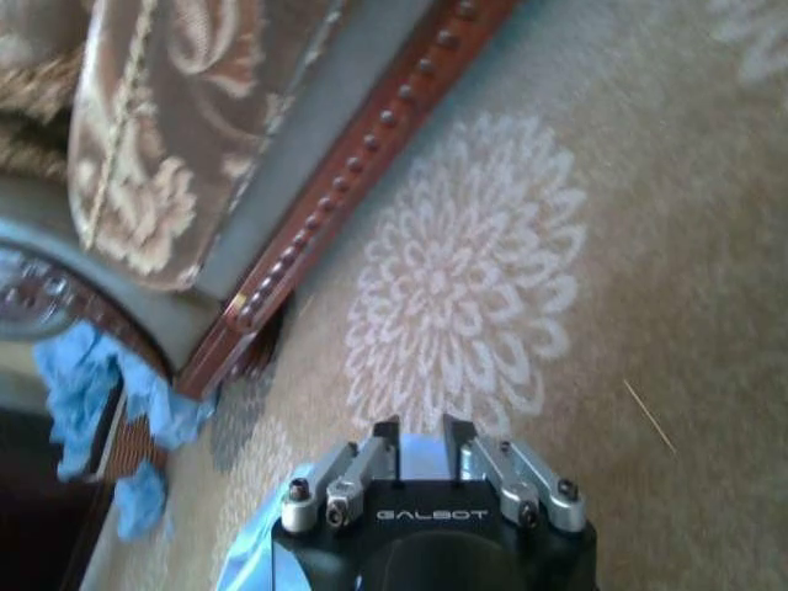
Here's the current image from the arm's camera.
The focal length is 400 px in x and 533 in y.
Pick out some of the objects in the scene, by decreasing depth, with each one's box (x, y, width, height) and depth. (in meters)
- blue plastic bag: [33, 324, 86, 156]; 1.236 m
- blue plastic bag: [118, 351, 99, 98]; 1.079 m
- upholstered sofa: [0, 0, 515, 398]; 0.528 m
- brown floral cushion: [69, 0, 276, 289]; 0.482 m

